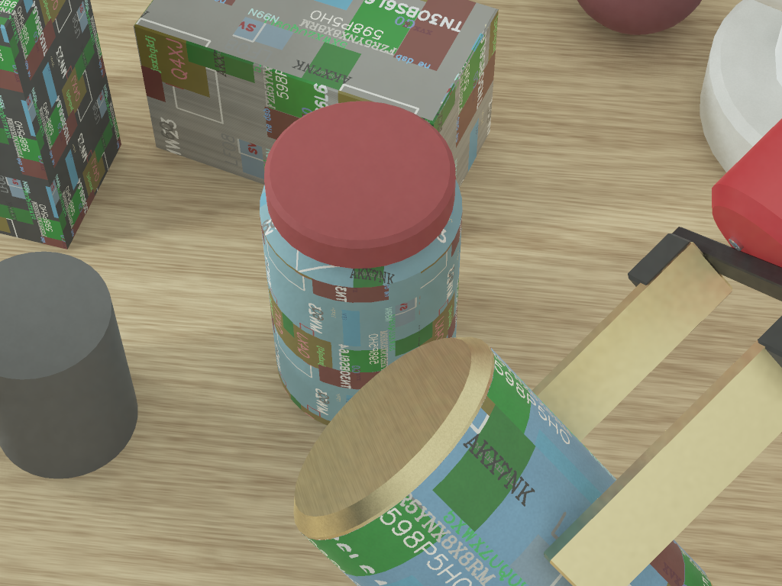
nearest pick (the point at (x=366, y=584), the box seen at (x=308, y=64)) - the point at (x=366, y=584)
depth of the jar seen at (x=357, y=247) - 52.5 centimeters
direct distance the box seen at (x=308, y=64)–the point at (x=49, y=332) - 15.2 centimeters
